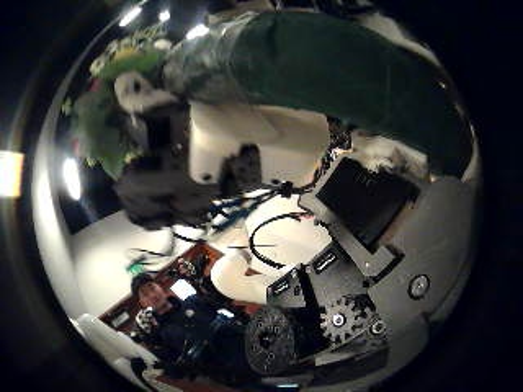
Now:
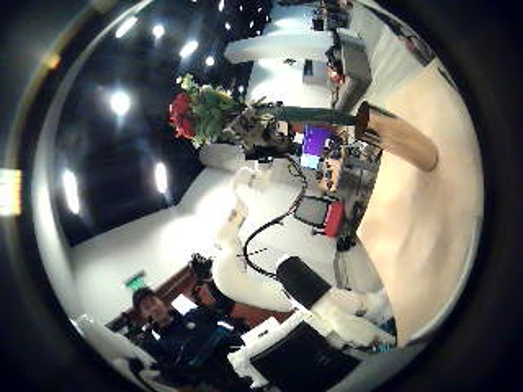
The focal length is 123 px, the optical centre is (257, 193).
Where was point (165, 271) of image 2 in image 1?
[166, 256]
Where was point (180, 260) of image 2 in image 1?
[181, 244]
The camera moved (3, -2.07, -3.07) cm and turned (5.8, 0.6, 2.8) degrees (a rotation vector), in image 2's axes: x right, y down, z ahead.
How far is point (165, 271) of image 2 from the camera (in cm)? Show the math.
Same point in image 1: (166, 256)
Lens distortion: too large to triangulate
Estimated depth ≈ 116.8 cm
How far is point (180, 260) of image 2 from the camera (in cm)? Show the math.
Same point in image 1: (181, 244)
Lens distortion: too large to triangulate
Estimated depth ≈ 141.0 cm
